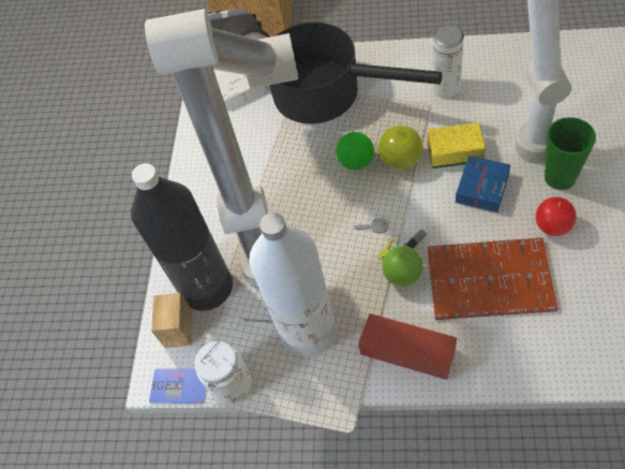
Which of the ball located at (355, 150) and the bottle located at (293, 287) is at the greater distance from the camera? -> the ball
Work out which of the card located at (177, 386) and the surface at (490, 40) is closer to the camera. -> the card located at (177, 386)
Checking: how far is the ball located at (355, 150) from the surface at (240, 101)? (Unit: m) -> 0.294 m
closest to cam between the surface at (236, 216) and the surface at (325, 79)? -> the surface at (236, 216)
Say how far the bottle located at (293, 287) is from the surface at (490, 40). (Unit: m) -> 0.765 m
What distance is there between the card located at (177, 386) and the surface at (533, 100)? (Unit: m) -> 0.716 m
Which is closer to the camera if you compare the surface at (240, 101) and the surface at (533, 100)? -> the surface at (533, 100)
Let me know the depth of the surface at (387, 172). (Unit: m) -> 1.250 m
